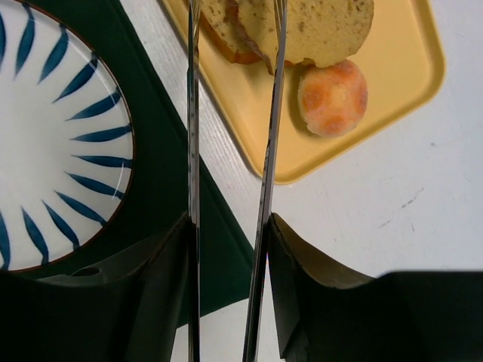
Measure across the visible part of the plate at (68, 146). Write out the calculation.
True size ≈ 17.3 cm
Edge pixels: (66, 29), (66, 255)
Apparent size = 255 − 29 = 226 px
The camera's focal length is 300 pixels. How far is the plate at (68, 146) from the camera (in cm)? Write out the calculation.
Distance from the camera = focal length × true size ÷ apparent size = 300 × 17.3 ÷ 226 = 23.0 cm
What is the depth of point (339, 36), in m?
0.224
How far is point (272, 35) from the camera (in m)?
0.212
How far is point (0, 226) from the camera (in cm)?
23.1
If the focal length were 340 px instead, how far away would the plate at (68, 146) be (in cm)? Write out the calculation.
Distance from the camera = focal length × true size ÷ apparent size = 340 × 17.3 ÷ 226 = 26.0 cm
